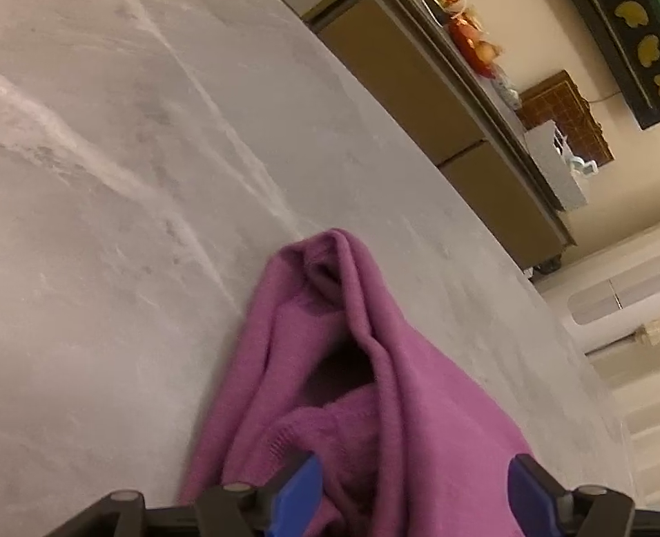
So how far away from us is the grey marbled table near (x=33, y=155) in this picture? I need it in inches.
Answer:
7.8 inches
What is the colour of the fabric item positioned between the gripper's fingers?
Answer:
Purple or magenta.
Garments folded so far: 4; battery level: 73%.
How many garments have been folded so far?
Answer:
So far, 4 garments have been folded.
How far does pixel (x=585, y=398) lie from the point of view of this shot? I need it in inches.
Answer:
28.8 inches
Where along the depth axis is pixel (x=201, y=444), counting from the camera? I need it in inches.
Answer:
7.6 inches
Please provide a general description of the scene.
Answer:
A piece of folded fabric rests on a marbled surface in front of two gripper fingers. In the background, a low cabinet with various items on top stands against a pale wall. The view is tilted, so the furniture appears at an angle.
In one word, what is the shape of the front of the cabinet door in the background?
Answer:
Rectangular.
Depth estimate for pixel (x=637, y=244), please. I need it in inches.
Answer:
76.4 inches
